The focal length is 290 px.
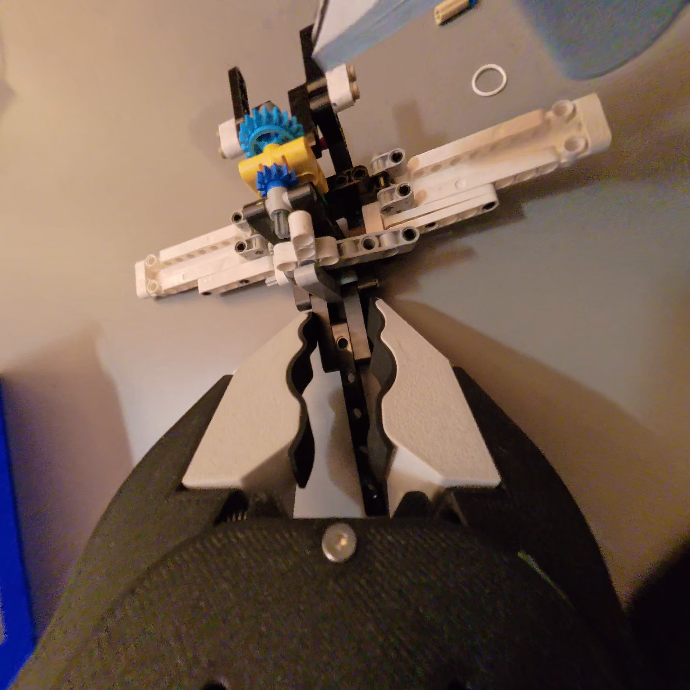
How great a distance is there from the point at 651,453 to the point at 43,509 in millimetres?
317

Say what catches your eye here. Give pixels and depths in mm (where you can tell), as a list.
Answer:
- black beam (356,413): 132 mm
- blue disc (616,33): 68 mm
- toy brick model (298,194): 95 mm
- white ring (490,80)
- grey table (112,149): 198 mm
- pale blue box (373,30): 74 mm

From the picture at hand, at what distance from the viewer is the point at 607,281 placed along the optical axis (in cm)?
13.1

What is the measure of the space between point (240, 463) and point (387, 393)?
0.142 ft

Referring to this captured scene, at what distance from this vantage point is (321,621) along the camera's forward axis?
42 millimetres

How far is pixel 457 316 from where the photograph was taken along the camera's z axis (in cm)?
14.2

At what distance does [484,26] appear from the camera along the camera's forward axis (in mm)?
156

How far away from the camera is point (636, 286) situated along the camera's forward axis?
129 millimetres

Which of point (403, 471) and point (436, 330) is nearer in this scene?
point (403, 471)

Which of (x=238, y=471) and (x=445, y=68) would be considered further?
(x=445, y=68)

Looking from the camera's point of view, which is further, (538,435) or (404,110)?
(404,110)

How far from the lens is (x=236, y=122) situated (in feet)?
0.37

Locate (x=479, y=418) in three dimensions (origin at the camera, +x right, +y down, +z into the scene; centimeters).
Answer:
(3.7, 2.0, 7.9)

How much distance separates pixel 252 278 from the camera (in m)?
0.15

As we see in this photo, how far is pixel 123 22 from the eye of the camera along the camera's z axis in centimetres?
21.0

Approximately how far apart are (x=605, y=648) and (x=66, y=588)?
0.816 ft

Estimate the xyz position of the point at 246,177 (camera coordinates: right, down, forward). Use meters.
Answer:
(-0.034, -0.058, 0.101)

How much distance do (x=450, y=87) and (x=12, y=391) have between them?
32.3 centimetres
